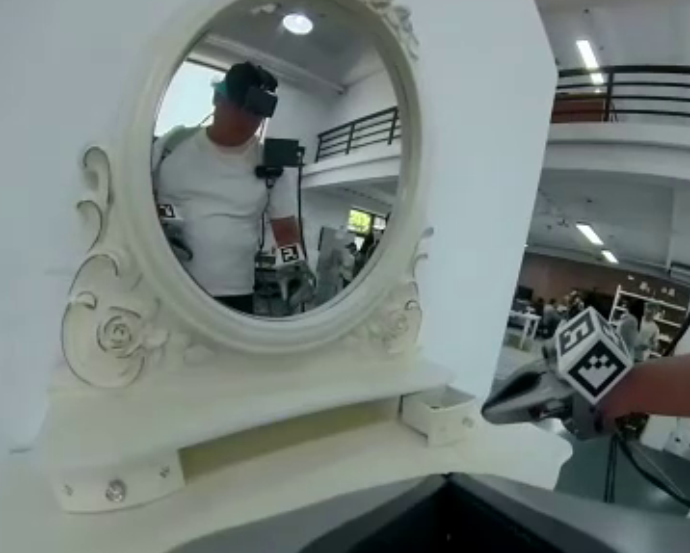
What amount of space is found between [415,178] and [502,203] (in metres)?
0.51

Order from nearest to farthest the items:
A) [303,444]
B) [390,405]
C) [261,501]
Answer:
[261,501] → [303,444] → [390,405]

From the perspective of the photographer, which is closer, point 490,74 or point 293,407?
point 293,407

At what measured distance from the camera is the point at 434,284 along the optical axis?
766 mm

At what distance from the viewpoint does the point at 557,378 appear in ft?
0.88

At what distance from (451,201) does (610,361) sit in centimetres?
61.8

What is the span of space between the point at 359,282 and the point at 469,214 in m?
0.43

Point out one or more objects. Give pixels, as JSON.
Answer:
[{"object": "oval mirror", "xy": [276, 166]}]

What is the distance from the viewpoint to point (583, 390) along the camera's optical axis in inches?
8.98

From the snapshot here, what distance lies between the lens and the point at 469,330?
3.059 feet

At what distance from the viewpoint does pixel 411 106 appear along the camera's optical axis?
1.977 feet

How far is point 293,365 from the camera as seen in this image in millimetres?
558

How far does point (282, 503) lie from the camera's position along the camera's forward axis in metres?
0.34

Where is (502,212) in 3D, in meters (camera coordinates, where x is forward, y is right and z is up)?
(0.950, 0.545, 0.251)

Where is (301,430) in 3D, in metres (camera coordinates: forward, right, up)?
(0.531, -0.098, -0.294)

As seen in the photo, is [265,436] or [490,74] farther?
[490,74]

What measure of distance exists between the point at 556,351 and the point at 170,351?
0.56 meters

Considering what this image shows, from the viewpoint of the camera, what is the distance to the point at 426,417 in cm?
52.3
